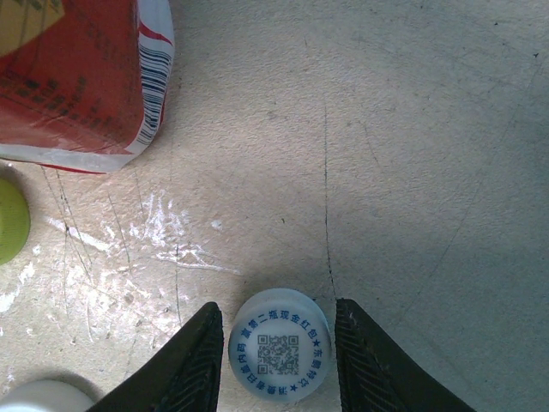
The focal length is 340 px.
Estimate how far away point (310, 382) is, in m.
0.091
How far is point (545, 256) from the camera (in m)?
0.102
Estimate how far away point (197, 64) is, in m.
0.106
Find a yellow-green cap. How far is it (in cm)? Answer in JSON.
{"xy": [14, 208], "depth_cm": 10.4}
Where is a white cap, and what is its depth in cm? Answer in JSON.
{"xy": [279, 342], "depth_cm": 9.1}
